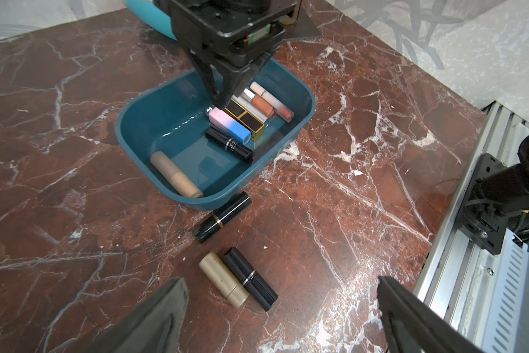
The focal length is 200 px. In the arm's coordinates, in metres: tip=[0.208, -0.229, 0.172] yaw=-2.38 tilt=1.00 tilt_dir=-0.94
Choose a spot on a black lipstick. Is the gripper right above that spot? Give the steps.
Black lipstick: at (249, 278)
Spot straight below the gripper: (255, 291)
Offset right in the image ≈ -0.007 m
Offset up in the image ≈ 0.011 m
Image right, in the arm's axes = (cos(yaw), sin(yaw)) = (cos(-2.38), sin(-2.38)) = (-0.724, -0.690)
Image up, in the arm's axes = (-sin(yaw), cos(yaw)) = (0.690, -0.724)
Move = offset right × image right + offset up × image up = -0.007 × (-0.724, -0.690) + 0.011 × (0.690, -0.724) = (0.013, -0.003) m
Goal = tip + move = (0.208, -0.229) + (0.013, -0.003) = (0.221, -0.232) m
Length of the move = √(0.013² + (-0.003)²) = 0.013 m
Lined up (within 0.02 m)? 0.013 < 0.02, so yes
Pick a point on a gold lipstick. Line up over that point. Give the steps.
Gold lipstick: at (224, 283)
Spot straight below the gripper: (255, 291)
Offset right in the image ≈ -0.035 m
Offset up in the image ≈ 0.007 m
Image right, in the arm's axes = (cos(yaw), sin(yaw)) = (cos(-2.38), sin(-2.38)) = (-0.724, -0.690)
Image up, in the arm's axes = (-sin(yaw), cos(yaw)) = (0.690, -0.724)
Move = offset right × image right + offset up × image up = -0.035 × (-0.724, -0.690) + 0.007 × (0.690, -0.724) = (0.030, 0.019) m
Goal = tip + move = (0.208, -0.229) + (0.030, 0.019) = (0.238, -0.210) m
Length of the move = √(0.030² + 0.019²) = 0.036 m
Lined up to begin with (within 0.02 m)? 0.036 ≥ 0.02, so no
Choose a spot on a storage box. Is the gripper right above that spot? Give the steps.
Storage box: at (170, 134)
Spot straight below the gripper: (255, 291)
Offset right in the image ≈ -0.139 m
Offset up in the image ≈ 0.196 m
Image right, in the arm's axes = (cos(yaw), sin(yaw)) = (cos(-2.38), sin(-2.38)) = (-0.724, -0.690)
Image up, in the arm's axes = (-sin(yaw), cos(yaw)) = (0.690, -0.724)
Move = offset right × image right + offset up × image up = -0.139 × (-0.724, -0.690) + 0.196 × (0.690, -0.724) = (0.236, -0.046) m
Goal = tip + move = (0.208, -0.229) + (0.236, -0.046) = (0.444, -0.275) m
Length of the move = √(0.236² + (-0.046)²) = 0.240 m
Lined up (within 0.02 m)? 0.240 ≥ 0.02, so no
